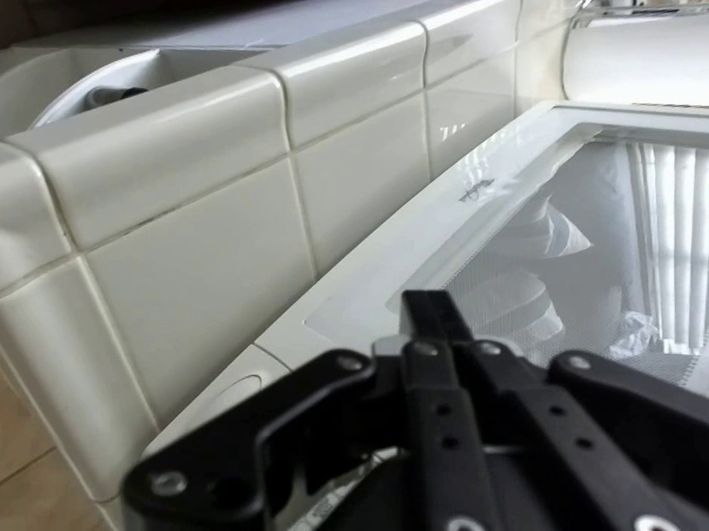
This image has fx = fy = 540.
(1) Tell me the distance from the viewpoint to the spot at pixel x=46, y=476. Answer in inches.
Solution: 48.2 in.
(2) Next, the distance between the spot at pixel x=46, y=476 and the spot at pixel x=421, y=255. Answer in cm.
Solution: 123.4 cm.
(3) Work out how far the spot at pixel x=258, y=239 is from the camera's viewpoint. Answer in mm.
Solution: 360 mm.
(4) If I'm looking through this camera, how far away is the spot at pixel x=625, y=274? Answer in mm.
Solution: 412 mm.
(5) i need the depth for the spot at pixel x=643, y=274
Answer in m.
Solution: 0.411 m.
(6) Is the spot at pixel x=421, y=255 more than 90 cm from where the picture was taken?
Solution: No.
